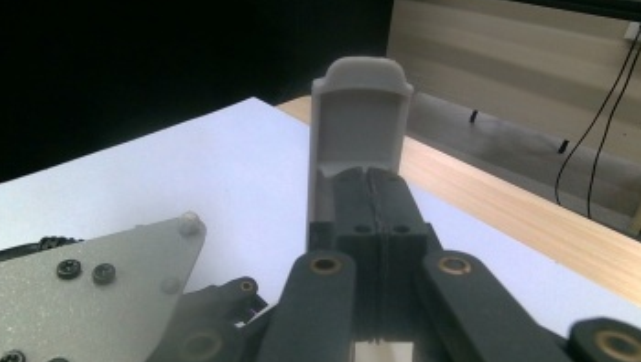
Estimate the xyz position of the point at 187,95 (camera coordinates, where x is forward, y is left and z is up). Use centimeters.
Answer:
(88.3, 29.3, 18.9)

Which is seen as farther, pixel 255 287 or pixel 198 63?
pixel 198 63

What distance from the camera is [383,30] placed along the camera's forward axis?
1.36m

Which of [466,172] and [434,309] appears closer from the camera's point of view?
[434,309]

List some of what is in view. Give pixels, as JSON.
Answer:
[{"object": "cover", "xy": [359, 123]}]

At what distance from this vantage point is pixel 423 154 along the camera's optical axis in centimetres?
45.8

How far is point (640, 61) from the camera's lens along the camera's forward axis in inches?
42.34

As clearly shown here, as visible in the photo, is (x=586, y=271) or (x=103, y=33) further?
(x=103, y=33)

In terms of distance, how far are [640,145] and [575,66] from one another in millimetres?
306

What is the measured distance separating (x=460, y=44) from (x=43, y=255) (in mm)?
1485

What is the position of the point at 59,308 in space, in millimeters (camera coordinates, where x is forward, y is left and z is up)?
(84, 55, -27)

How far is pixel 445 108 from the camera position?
2.06m

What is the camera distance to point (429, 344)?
71 mm

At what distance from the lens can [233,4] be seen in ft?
2.88

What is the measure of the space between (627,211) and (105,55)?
1640 mm

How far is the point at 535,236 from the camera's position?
348 millimetres

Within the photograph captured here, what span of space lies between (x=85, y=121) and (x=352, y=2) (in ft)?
2.64

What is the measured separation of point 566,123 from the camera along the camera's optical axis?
4.176 feet
